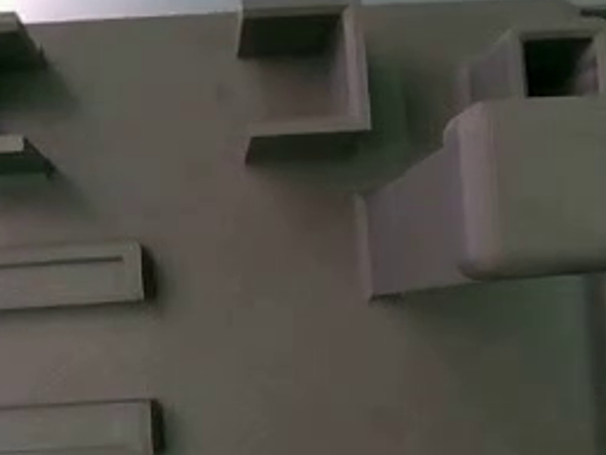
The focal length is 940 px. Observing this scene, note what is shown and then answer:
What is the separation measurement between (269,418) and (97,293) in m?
0.065

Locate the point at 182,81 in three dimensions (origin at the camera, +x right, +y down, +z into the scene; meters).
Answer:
(-0.037, -0.045, 0.290)

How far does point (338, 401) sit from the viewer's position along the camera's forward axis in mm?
287

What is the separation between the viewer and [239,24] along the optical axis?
0.873 ft

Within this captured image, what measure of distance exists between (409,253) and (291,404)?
0.083 meters

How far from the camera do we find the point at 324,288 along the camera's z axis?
0.289 m

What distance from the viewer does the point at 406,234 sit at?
22.5 centimetres

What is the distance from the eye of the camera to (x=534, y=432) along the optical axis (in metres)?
0.294

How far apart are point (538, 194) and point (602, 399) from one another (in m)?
0.164

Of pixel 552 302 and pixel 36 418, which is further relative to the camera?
pixel 552 302

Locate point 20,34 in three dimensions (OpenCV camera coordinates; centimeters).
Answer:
(-7.8, -5.3, 25.5)

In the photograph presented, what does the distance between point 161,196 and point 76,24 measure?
0.060 m

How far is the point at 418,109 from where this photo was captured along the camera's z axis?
0.978ft

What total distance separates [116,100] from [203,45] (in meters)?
0.032

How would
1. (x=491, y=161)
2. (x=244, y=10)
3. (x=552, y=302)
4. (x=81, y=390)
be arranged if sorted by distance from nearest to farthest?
(x=491, y=161)
(x=244, y=10)
(x=81, y=390)
(x=552, y=302)

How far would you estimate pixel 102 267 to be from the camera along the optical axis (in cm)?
27.2

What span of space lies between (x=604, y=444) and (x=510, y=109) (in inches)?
6.90

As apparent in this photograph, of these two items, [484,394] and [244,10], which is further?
[484,394]

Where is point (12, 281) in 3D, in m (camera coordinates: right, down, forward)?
(-0.086, 0.016, 0.269)

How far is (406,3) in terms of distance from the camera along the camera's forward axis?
0.301 meters

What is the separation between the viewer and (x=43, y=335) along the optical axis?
0.278m

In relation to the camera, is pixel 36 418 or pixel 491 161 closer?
pixel 491 161

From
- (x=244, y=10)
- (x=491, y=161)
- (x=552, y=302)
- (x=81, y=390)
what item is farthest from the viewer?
(x=552, y=302)
